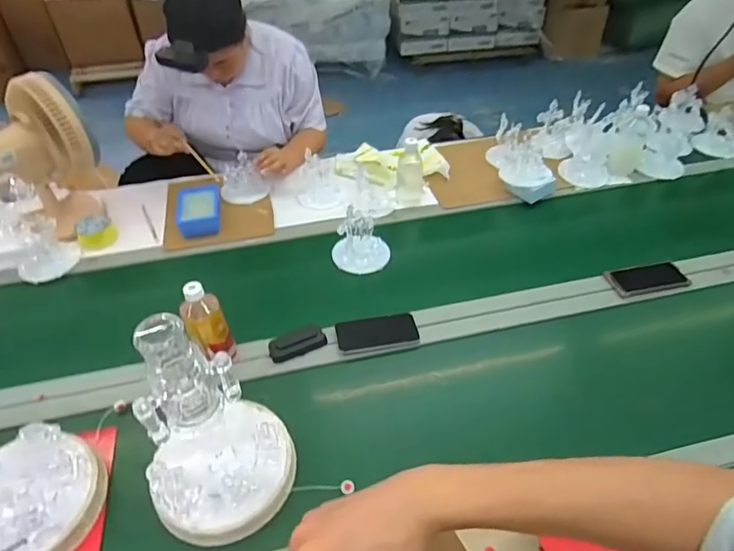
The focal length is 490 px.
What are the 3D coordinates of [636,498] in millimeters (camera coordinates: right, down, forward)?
(171, 142, 313)

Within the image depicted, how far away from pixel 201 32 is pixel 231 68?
11.9cm

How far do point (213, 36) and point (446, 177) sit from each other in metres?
0.669

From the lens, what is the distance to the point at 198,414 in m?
0.648

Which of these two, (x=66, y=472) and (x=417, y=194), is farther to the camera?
(x=417, y=194)

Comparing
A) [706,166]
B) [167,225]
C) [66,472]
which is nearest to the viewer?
[66,472]

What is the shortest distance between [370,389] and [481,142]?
0.854 meters

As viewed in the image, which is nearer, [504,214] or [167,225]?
[167,225]

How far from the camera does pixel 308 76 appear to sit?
1.401 meters

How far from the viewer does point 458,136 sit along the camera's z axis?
194.7 centimetres

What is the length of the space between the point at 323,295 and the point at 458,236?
1.541ft

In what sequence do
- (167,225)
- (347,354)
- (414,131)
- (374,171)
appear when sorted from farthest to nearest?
(414,131)
(374,171)
(167,225)
(347,354)

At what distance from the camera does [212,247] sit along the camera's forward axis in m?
1.208

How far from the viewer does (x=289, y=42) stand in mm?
1352

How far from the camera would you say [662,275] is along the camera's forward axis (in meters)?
1.132

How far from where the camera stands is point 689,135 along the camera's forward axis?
154.1 centimetres

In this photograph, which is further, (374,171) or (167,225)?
(374,171)

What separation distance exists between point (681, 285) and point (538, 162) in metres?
0.446

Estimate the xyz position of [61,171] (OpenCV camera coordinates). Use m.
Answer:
(-0.710, -0.241, 1.151)

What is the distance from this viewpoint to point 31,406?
84.8 cm

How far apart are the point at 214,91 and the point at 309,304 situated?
688mm

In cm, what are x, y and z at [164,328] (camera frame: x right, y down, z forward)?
(-22.9, 6.0, 55.8)

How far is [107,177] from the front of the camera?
5.918 feet
